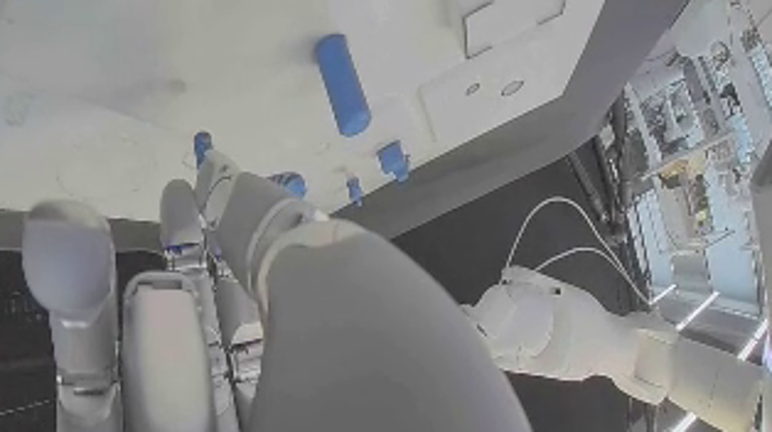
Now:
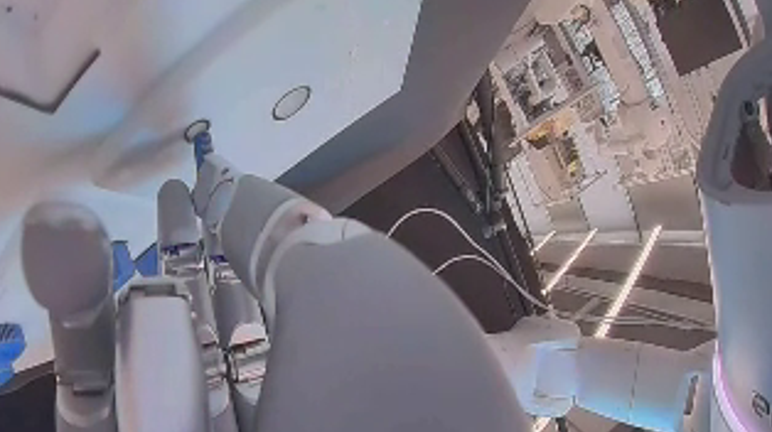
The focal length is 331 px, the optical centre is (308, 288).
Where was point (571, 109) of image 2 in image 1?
[705, 153]
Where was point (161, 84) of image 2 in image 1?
[472, 60]
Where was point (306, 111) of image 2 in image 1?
[510, 95]
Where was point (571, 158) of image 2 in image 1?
[701, 205]
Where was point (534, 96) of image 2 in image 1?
[670, 132]
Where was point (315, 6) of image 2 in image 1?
[537, 42]
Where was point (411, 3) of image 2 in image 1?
[577, 45]
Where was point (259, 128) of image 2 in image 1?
[488, 98]
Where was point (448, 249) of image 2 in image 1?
[572, 239]
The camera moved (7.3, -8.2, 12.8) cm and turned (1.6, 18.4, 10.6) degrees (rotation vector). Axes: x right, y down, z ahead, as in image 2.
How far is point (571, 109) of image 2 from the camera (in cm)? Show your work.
Match in image 1: (705, 153)
Lens distortion: too large to triangulate
Estimated depth ≈ 235.5 cm
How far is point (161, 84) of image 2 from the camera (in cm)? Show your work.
Match in image 1: (472, 60)
Lens distortion: too large to triangulate
Estimated depth ≈ 9.8 cm
